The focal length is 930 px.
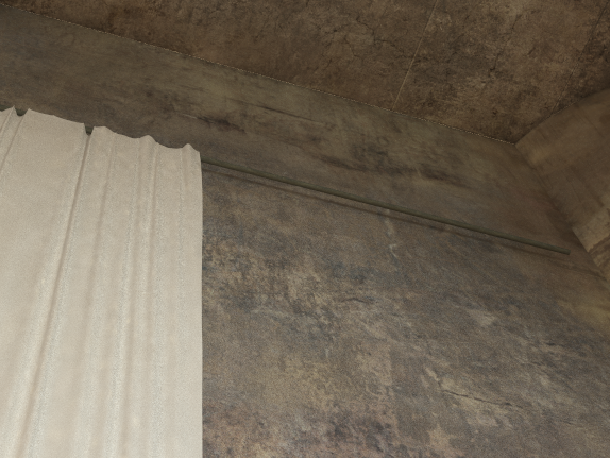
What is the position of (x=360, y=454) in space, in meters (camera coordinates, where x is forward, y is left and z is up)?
(5.50, -0.33, -1.34)

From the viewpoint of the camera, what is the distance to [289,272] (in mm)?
7096

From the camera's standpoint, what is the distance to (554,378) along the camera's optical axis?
7.03 meters

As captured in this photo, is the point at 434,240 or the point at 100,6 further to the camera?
the point at 100,6

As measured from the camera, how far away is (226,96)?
9878 millimetres

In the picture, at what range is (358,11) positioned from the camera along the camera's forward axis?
1056cm

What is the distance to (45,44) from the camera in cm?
951

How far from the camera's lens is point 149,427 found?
15.8 ft

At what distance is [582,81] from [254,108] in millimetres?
3998

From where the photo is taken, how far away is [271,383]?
19.1ft

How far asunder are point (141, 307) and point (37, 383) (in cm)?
109

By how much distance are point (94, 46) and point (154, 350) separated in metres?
5.39

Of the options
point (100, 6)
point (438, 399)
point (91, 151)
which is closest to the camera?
point (438, 399)

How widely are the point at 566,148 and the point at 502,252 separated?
2582mm

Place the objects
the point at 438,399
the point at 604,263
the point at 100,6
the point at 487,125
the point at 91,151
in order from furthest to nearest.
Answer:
the point at 487,125
the point at 100,6
the point at 604,263
the point at 91,151
the point at 438,399

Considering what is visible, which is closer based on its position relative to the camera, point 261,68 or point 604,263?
point 604,263

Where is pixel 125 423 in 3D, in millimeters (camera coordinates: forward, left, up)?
(4807, 942, -1024)

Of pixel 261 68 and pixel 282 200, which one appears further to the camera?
pixel 261 68

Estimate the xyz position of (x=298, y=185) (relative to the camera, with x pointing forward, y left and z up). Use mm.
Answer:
(8303, 66, 378)

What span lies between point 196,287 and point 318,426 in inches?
51.1

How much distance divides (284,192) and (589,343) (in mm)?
2828

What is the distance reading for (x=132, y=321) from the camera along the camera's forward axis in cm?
559

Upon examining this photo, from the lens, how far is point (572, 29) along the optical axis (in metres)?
10.9
